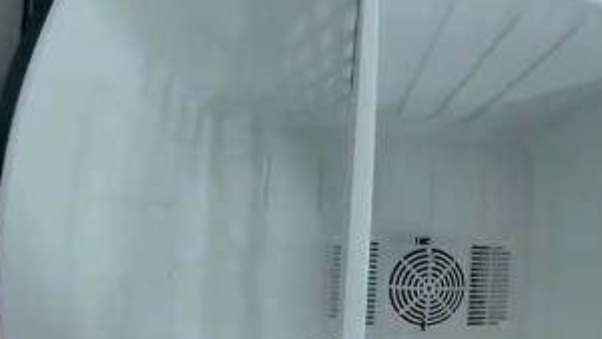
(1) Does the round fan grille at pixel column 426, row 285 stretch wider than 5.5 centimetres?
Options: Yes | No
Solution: Yes
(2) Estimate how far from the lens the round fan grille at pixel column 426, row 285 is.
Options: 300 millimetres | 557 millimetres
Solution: 300 millimetres
